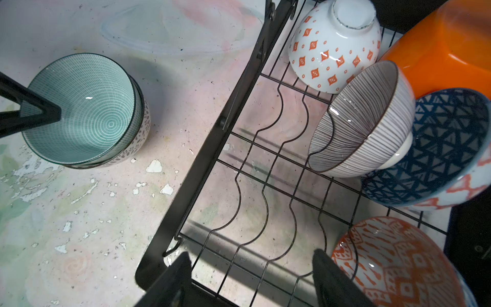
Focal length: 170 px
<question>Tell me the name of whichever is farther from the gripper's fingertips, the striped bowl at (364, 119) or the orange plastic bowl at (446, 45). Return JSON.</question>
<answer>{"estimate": "orange plastic bowl"}</answer>
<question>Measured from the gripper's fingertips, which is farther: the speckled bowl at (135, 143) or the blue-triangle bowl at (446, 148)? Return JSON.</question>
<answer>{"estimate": "blue-triangle bowl"}</answer>
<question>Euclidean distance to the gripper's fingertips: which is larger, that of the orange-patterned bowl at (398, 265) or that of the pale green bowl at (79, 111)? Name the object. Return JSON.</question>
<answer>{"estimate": "pale green bowl"}</answer>
